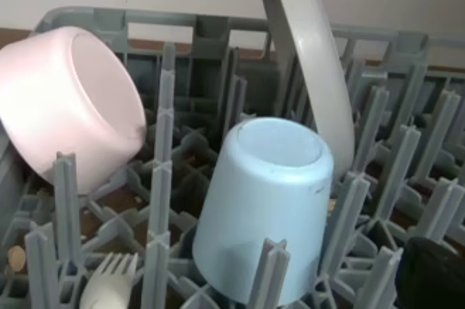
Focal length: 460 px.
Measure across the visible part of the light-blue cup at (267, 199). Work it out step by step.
Physical span: about 10.2 cm
Edges: (244, 302), (286, 120)
Apparent span = sqrt((286 - 244)^2 + (302 - 120)^2) = 187 px
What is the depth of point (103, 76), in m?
0.314
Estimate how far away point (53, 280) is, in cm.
21.6
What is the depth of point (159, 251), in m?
0.205
